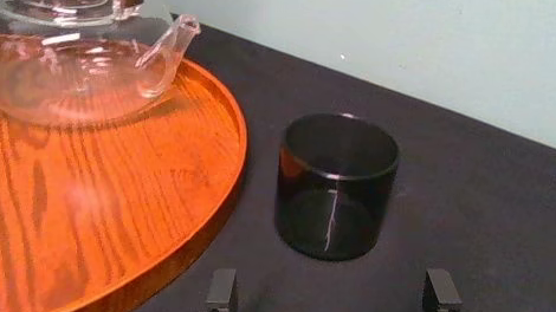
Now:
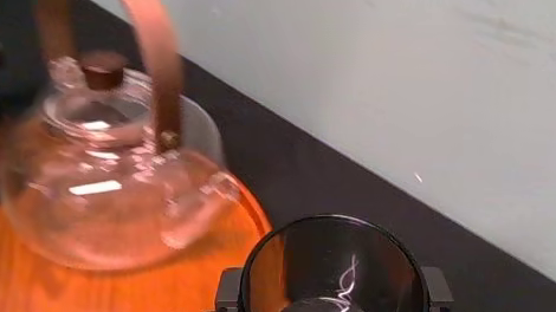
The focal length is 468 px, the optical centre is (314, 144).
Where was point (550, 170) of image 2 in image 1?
[446, 21]
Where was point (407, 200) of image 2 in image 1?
[336, 74]
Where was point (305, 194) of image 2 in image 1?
[248, 75]
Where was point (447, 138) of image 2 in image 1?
[363, 13]
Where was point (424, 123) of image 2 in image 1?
[342, 4]
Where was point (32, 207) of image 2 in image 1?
[4, 68]
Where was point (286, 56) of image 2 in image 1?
out of view
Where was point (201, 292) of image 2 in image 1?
[172, 135]
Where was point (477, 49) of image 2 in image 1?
out of view
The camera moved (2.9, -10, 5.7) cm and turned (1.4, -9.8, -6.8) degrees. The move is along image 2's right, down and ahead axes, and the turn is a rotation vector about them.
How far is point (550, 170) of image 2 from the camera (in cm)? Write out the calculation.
In image 1: (446, 21)
Lens distortion: small
Without the rotation = (446, 21) rotated by (-1.4, 9.8, 6.8) degrees = (551, 48)
Parallax in y = 48 - 170 = -122 px
Pixels from centre = 48 - 144 = -96 px
Depth = (focal length * move down - pixels from centre * move ahead) / parallax = (468 * (-10) - (-96) * 5.7) / (-122) = (-4680 - (-547.2)) / (-122) = -4132.8 / (-122) = 33.9 cm
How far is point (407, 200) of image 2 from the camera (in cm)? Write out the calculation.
In image 1: (336, 74)
Lens distortion: small
Without the rotation = (336, 74) rotated by (-1.4, 9.8, 6.8) degrees = (425, 92)
Parallax in y = 92 - 200 = -108 px
Pixels from centre = 92 - 144 = -52 px
Depth = (focal length * move down - pixels from centre * move ahead) / parallax = (468 * (-10) - (-52) * 5.7) / (-108) = (-4680 - (-296.4)) / (-108) = -4383.6 / (-108) = 40.6 cm
